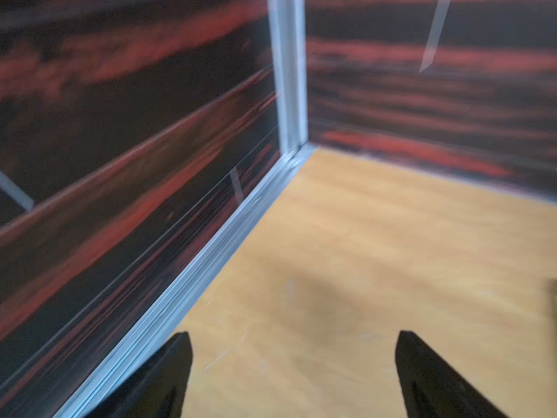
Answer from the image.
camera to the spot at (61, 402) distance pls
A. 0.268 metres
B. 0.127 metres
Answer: A
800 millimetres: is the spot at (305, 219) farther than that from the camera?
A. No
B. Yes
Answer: A
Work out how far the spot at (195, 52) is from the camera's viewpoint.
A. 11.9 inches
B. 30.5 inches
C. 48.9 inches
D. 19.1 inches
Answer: A
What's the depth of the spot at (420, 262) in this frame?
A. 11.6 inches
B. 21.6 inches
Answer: A
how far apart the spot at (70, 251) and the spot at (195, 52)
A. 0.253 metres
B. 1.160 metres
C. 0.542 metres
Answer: A
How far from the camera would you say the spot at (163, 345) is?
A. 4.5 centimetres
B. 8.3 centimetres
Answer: B
